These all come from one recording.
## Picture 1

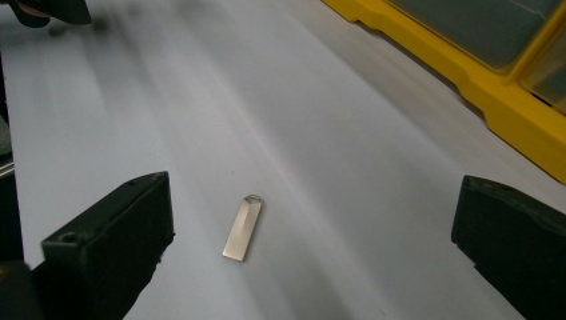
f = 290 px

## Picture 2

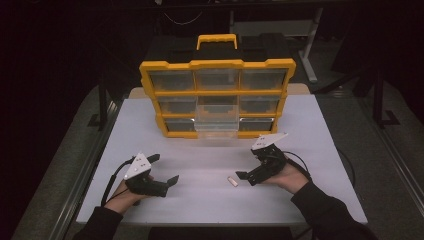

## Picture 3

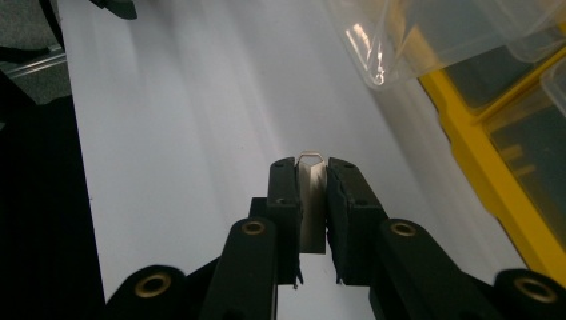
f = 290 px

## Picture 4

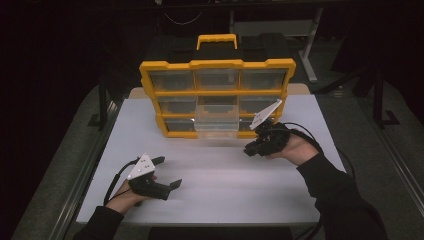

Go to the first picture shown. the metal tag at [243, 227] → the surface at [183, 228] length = 3.7 centimeters
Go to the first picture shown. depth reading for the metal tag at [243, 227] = 16.8 centimeters
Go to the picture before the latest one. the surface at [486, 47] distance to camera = 16.6 centimeters
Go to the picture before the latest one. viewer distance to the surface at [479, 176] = 20.3 centimeters
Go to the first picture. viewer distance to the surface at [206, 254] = 16.4 centimeters
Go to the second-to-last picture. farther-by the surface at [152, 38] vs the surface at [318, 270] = 8.0 centimeters
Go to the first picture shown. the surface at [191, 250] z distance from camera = 16.6 centimeters
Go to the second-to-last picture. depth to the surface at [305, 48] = 26.8 centimeters
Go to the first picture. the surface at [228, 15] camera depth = 28.1 centimeters
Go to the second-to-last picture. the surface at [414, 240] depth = 6.2 centimeters
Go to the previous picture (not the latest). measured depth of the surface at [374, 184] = 22.3 centimeters
